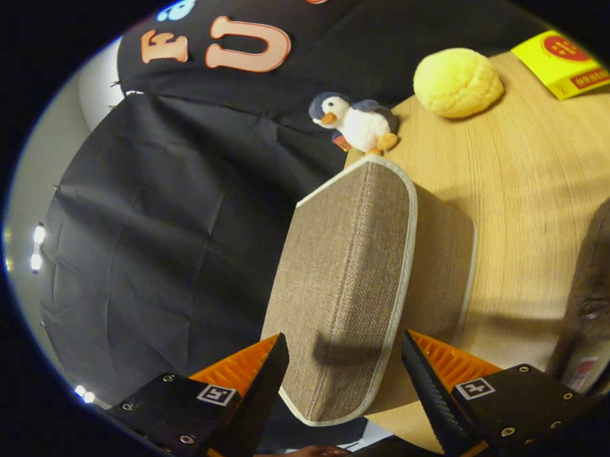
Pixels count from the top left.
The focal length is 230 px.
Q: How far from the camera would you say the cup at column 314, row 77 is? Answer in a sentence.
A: I'd need a view that shows the cup, and this one doesn't.
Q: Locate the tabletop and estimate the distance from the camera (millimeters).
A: column 520, row 169, 192 mm
